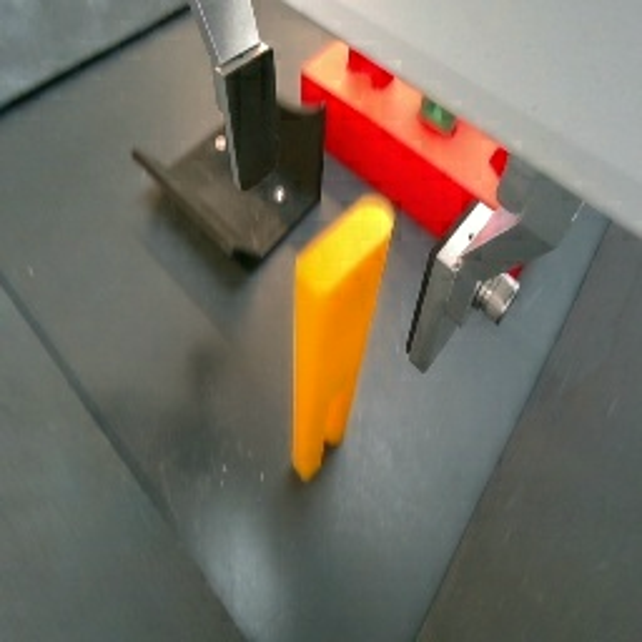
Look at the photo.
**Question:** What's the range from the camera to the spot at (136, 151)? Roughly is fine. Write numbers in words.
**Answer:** twelve inches

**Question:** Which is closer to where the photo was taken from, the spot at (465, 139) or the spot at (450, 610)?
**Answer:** the spot at (450, 610)

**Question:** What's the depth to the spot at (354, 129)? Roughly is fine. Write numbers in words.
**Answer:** fourteen inches

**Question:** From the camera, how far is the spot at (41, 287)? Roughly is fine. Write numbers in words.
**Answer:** twelve inches

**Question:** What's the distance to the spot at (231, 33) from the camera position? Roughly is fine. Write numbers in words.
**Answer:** five inches

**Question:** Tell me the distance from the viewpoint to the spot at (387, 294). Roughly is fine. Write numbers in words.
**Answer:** twelve inches

